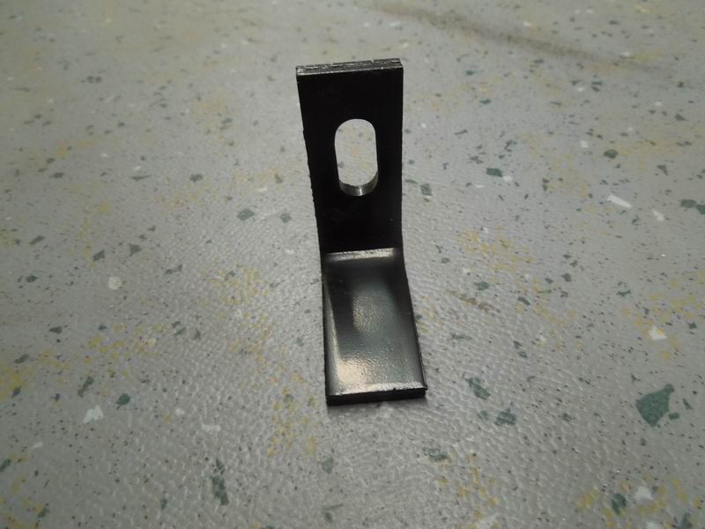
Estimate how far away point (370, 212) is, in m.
0.141
